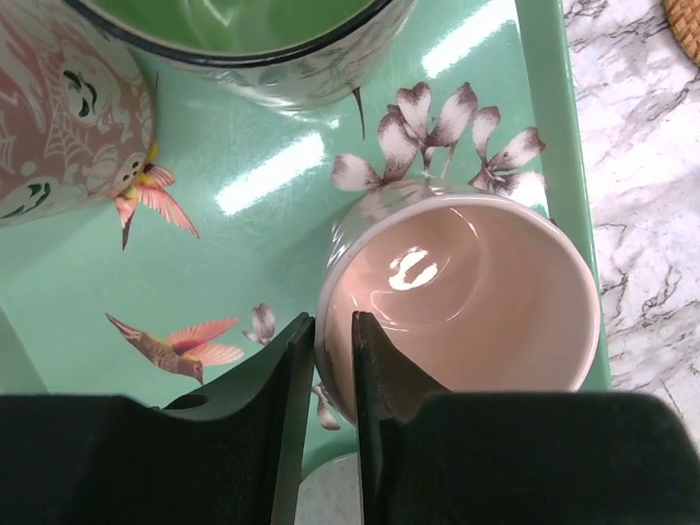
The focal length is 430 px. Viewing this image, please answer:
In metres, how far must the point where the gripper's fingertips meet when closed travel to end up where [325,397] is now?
0.104

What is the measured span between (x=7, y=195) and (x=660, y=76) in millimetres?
261

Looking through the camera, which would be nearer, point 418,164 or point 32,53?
point 32,53

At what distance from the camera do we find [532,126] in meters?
0.198

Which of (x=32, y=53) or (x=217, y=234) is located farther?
(x=217, y=234)

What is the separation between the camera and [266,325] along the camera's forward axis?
0.225 metres

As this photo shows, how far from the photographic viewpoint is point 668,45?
19.2cm

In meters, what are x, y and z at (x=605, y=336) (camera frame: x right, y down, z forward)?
(0.129, 0.035, 0.218)

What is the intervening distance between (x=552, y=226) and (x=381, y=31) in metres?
0.072

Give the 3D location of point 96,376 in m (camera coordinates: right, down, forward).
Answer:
(-0.142, 0.060, 0.234)

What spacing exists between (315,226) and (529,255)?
101 millimetres

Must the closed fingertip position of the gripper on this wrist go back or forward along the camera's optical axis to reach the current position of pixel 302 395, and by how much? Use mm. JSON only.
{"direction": "back", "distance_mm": 30}

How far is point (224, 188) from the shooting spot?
0.671 feet

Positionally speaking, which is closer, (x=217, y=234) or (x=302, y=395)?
(x=302, y=395)

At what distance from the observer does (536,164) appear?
0.667 feet

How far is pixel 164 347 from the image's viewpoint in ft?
0.750

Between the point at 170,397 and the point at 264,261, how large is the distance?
0.097m

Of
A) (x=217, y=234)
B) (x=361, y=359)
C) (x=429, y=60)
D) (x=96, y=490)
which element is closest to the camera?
(x=96, y=490)

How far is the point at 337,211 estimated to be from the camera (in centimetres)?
20.8

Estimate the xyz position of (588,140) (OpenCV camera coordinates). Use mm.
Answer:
(113, -61, 204)

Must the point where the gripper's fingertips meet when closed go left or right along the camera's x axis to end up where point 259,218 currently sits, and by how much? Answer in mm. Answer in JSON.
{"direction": "left", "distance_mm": 39}

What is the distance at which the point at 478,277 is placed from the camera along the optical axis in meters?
0.193

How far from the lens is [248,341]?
8.96 inches

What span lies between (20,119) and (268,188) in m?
0.104

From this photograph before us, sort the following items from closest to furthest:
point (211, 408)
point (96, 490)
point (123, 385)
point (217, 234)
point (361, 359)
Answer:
point (96, 490) → point (211, 408) → point (361, 359) → point (217, 234) → point (123, 385)

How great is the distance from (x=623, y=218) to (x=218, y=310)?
0.697ft

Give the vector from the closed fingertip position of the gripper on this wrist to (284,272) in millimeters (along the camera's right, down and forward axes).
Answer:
(-28, -16, 68)
